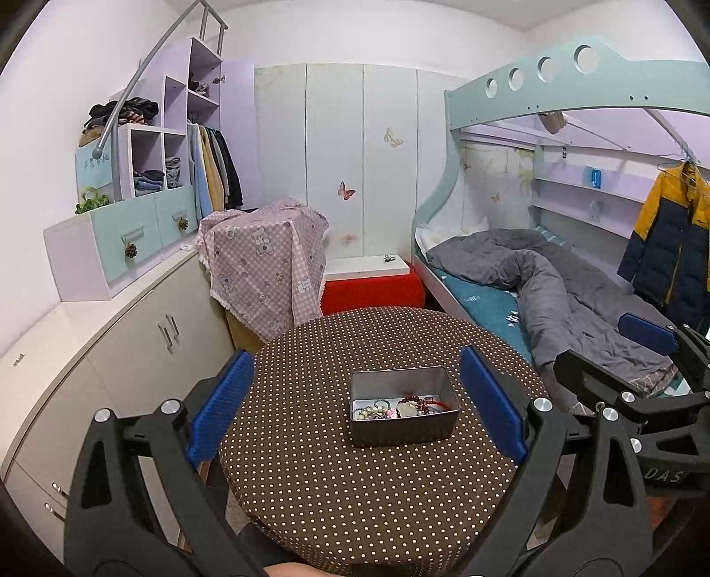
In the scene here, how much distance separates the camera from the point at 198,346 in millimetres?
1014

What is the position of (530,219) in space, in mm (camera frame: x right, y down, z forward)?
(1526, -487, 2018)

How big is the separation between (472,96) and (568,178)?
953 mm

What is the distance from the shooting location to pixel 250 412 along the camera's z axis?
0.375 meters

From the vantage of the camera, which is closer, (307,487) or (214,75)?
(307,487)

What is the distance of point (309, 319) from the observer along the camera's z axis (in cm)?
123.0

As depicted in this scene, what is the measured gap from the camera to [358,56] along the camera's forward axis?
1467mm

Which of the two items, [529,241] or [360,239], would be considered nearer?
[529,241]

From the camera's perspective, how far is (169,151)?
3.466 feet

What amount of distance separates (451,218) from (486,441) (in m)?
1.864

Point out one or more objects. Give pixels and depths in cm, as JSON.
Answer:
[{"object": "pink checked cloth", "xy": [266, 261], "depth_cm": 120.7}, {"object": "grey duvet", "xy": [554, 284], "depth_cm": 92.7}, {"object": "brown dotted cloth", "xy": [368, 488], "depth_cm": 26.1}, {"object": "grey metal tin", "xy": [403, 428], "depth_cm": 30.6}, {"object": "red box", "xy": [370, 290], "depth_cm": 172.8}]

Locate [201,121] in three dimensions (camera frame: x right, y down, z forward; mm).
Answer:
(-1044, -1033, 1421)

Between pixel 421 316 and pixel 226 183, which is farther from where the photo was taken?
pixel 226 183

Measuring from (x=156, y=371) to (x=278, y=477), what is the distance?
0.690m

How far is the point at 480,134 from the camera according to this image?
1.714 metres

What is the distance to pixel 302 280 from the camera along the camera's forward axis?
3.948ft

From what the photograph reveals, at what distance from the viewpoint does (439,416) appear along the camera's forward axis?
0.300 m

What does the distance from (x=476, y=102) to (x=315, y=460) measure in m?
1.759
